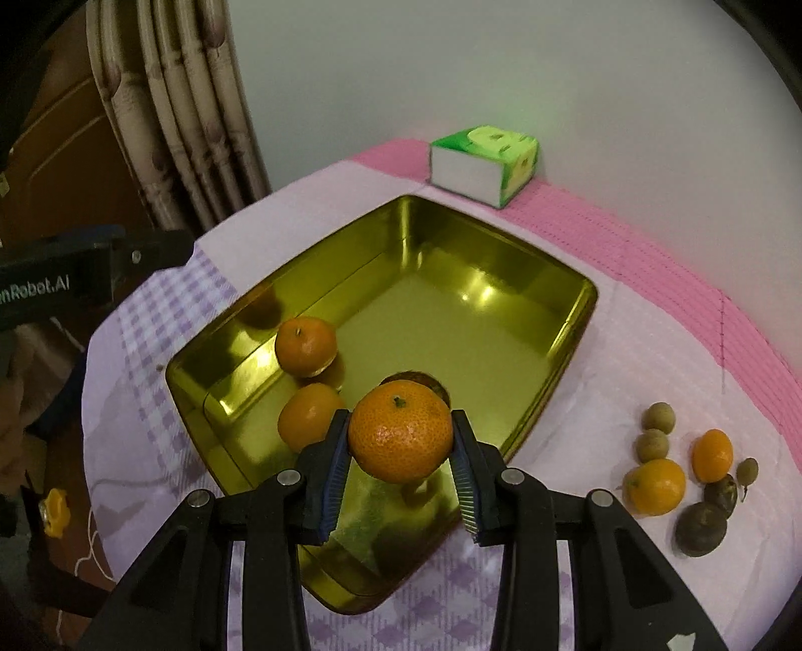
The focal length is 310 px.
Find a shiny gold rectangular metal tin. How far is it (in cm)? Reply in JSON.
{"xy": [502, 281], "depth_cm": 23.7}
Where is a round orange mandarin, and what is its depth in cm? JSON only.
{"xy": [400, 431], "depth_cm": 9.8}
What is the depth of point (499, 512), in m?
0.07
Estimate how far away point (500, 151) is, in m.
0.28
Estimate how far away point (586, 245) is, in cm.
27.4
